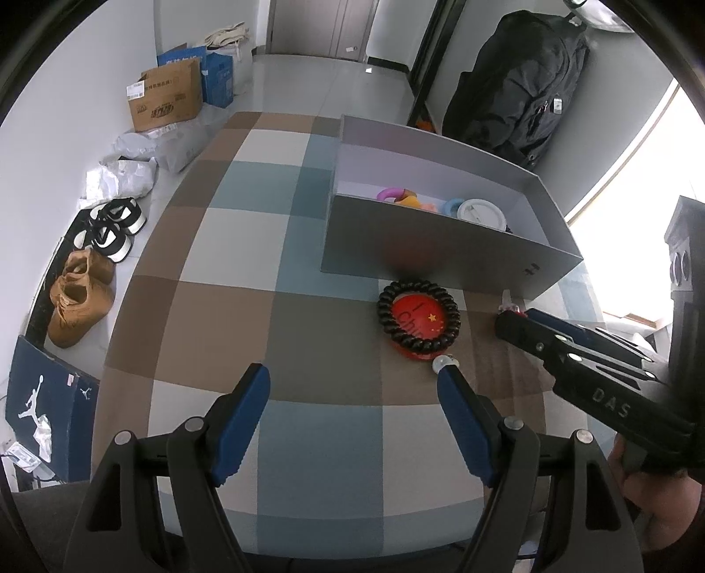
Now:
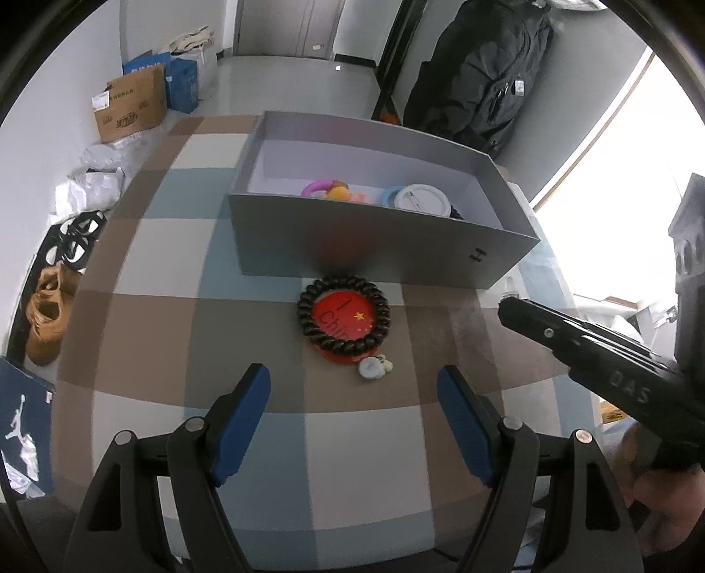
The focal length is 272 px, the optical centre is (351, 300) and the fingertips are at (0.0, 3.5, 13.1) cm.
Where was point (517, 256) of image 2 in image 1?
[563, 272]
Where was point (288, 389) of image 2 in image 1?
[366, 383]
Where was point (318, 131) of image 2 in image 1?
[392, 140]
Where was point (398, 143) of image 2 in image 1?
[459, 157]
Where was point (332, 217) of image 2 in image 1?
[410, 224]
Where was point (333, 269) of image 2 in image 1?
[406, 273]
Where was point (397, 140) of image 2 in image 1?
[458, 155]
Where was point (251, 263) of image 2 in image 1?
[332, 261]
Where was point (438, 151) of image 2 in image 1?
[494, 168]
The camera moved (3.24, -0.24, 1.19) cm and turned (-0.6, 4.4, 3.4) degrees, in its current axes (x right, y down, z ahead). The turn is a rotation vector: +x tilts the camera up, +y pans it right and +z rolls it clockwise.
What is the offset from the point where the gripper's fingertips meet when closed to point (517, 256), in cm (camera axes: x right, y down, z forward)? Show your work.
Match in image 1: (563, 272)
Lens distortion: too large to triangulate
Estimated depth ≈ 15.6 cm
Right of the camera ≈ 11.1 cm
Down from the camera ≈ -2.9 cm
Offset = (right, down, depth) - fingertips = (11.1, -2.9, 15.6) - (0.0, 3.5, 13.1) = (11.1, -6.4, 2.5) cm
Is that point where the fingertips would close? no
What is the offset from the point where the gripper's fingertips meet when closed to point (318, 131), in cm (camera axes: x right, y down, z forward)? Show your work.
Match in image 1: (392, 140)
Lens distortion: too large to triangulate
Estimated depth ≈ 16.5 cm
Right of the camera ≈ -2.4 cm
Down from the camera ≈ -12.0 cm
Offset = (right, down, depth) - fingertips = (-2.4, -12.0, 16.5) - (0.0, 3.5, 13.1) = (-2.4, -15.5, 3.4) cm
Is that point where the fingertips would close? no
